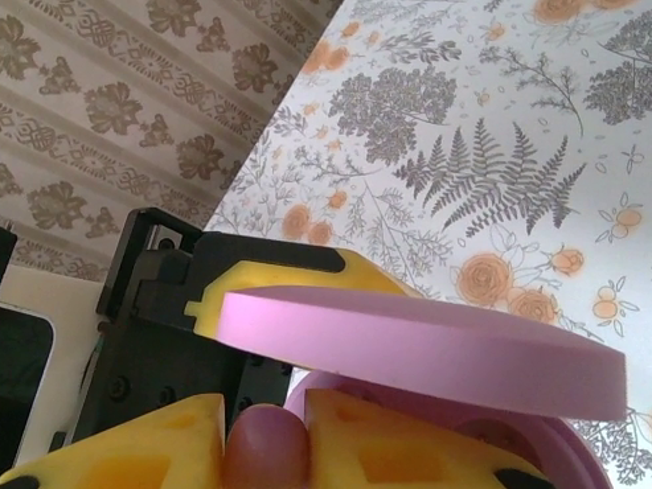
The pink earbud located at (265,457) stays where it is. Does the lid located at (427,345) need to move up or down in the image to get there?
=> down
Horizontally in the photo, is the path from the pink earbud located at (265,457) to the lid located at (427,345) to the right or to the left?
=> right
